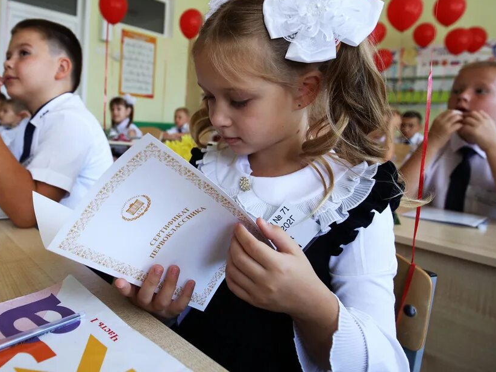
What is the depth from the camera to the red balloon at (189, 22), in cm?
422.3
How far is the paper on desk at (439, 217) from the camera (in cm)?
128.5
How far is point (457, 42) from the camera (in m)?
4.047
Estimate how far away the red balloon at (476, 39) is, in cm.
412.1
